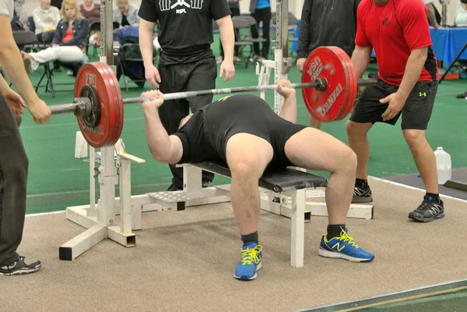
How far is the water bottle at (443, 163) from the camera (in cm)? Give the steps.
Edges: (438, 146), (443, 184)
Actual size ~ 25.9 cm
Apparent size = sqrt((443 - 438)**2 + (184 - 146)**2) = 38 px
Focal length ~ 720 px
Depth = focal length * actual size / apparent size = 720 * 25.9 / 38 = 490.7 cm
